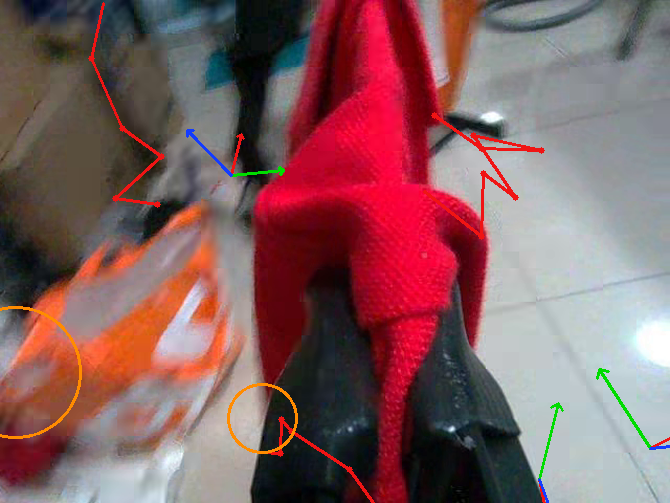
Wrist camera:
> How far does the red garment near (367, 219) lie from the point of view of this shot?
69 millimeters
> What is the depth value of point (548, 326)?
842 millimeters
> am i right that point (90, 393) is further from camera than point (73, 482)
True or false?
false
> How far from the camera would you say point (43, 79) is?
892 millimeters
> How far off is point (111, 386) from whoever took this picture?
608 millimeters
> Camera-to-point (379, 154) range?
89 millimeters
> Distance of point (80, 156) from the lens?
896 millimeters
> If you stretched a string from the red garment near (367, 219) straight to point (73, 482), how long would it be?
883 millimeters
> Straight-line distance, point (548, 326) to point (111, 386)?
773 millimeters
